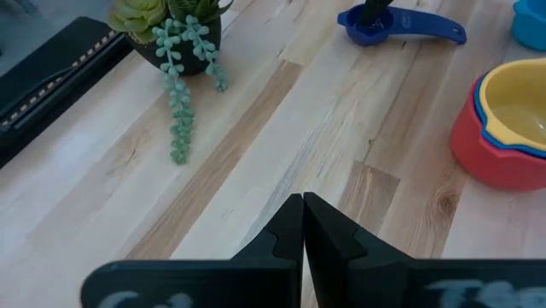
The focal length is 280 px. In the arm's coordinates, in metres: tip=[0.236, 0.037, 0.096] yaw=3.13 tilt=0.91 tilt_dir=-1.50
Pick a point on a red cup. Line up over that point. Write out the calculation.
Red cup: at (495, 162)
Where the gripper would land: (305, 263)
Error right in the picture ≈ 0.128 m
Error up in the picture ≈ 0.051 m
Picture right, in the arm's axes = (cos(yaw), sin(yaw)) = (cos(3.13), sin(3.13)) = (-1.000, 0.012)
Picture up, in the arm's axes = (-sin(yaw), cos(yaw)) = (-0.012, -1.000)
Move = error right × picture right + error up × picture up = 0.128 × (-1.000, 0.012) + 0.051 × (-0.012, -1.000) = (-0.129, -0.049) m
Goal = tip + move = (0.236, 0.037) + (-0.129, -0.049) = (0.107, -0.012) m
Distance to move = √((-0.129)² + (-0.049)²) = 0.138 m
Already lined up (within 0.02 m)? 0.138 ≥ 0.02, so no
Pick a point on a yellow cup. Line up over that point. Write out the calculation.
Yellow cup: at (521, 112)
Where the gripper would land: (305, 263)
Error right in the picture ≈ 0.178 m
Error up in the picture ≈ 0.106 m
Picture right, in the arm's axes = (cos(yaw), sin(yaw)) = (cos(3.13), sin(3.13)) = (-1.000, 0.012)
Picture up, in the arm's axes = (-sin(yaw), cos(yaw)) = (-0.012, -1.000)
Move = error right × picture right + error up × picture up = 0.178 × (-1.000, 0.012) + 0.106 × (-0.012, -1.000) = (-0.179, -0.104) m
Goal = tip + move = (0.236, 0.037) + (-0.179, -0.104) = (0.057, -0.067) m
Distance to move = √((-0.179)² + (-0.104)²) = 0.207 m
Already lined up (within 0.02 m)? 0.207 ≥ 0.02, so no
